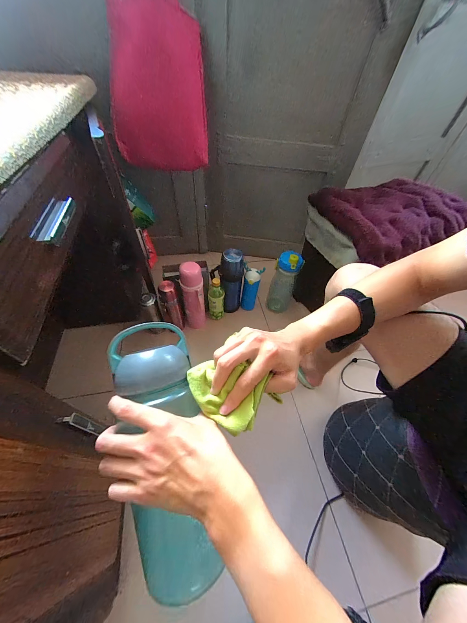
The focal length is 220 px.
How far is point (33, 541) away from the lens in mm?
252

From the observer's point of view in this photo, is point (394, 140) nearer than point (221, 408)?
No

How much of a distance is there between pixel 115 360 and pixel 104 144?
19.61 inches

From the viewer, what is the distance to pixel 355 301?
33.0 centimetres

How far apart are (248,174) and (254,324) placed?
0.672 m

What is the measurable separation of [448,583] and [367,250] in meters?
0.598

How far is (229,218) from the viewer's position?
1.225 m

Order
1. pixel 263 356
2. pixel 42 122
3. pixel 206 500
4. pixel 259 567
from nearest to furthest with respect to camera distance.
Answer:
pixel 259 567, pixel 206 500, pixel 263 356, pixel 42 122

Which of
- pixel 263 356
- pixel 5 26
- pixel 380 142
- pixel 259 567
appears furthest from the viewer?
pixel 380 142

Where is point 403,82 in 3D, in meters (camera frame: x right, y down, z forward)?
(0.727, -0.981, 0.939)

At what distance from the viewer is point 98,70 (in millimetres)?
710

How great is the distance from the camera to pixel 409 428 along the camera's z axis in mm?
433

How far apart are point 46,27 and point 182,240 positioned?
0.782 metres

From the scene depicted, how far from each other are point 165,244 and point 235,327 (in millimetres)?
639

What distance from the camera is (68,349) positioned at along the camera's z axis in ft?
2.622

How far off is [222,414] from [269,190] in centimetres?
112.5

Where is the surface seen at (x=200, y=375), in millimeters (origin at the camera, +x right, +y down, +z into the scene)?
(-41, 79, 271)

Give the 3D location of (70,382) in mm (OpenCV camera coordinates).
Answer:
(-559, 242, 750)

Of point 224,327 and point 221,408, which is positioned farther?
point 224,327

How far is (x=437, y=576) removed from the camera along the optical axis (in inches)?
11.96

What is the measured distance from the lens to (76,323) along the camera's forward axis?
2.968 feet

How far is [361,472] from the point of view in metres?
0.508

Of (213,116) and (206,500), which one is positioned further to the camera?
(213,116)
